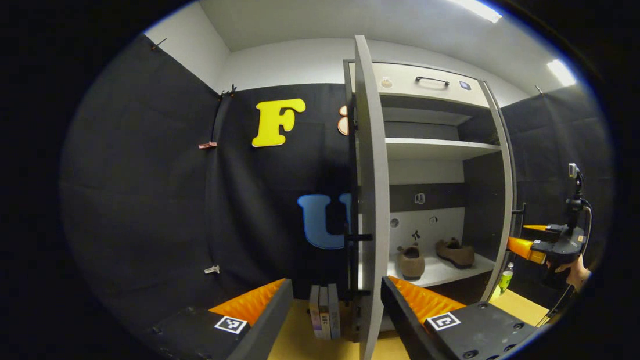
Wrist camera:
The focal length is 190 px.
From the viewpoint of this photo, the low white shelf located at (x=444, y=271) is 0.435 m away.
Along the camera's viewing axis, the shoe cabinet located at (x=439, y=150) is 0.499 m out.
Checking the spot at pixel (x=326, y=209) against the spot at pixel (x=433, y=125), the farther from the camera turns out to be the spot at pixel (x=326, y=209).
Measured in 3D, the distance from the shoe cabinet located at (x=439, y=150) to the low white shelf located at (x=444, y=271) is 0.457 m.
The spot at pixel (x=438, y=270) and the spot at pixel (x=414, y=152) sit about 0.465 m from each other.
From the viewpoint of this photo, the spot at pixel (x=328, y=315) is 0.501 m away.
